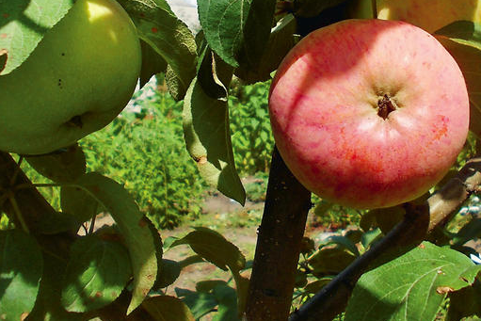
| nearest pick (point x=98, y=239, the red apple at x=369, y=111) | the red apple at x=369, y=111 |
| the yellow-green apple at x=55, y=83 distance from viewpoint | 13.7 in |
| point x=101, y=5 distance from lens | 14.3 in |
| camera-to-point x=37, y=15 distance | 12.6 in |
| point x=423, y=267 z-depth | 14.2 in |
